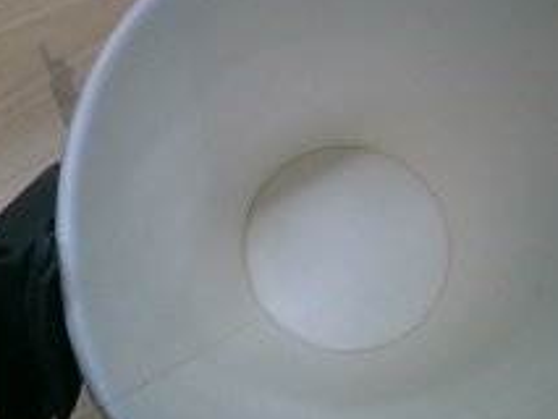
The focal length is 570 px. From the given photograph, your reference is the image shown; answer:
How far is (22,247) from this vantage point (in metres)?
0.07

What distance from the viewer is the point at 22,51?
0.17 meters

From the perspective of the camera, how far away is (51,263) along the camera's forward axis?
7.3 cm

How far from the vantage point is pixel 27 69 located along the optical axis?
0.545 feet

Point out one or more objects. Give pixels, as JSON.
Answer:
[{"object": "cup", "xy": [370, 216]}]
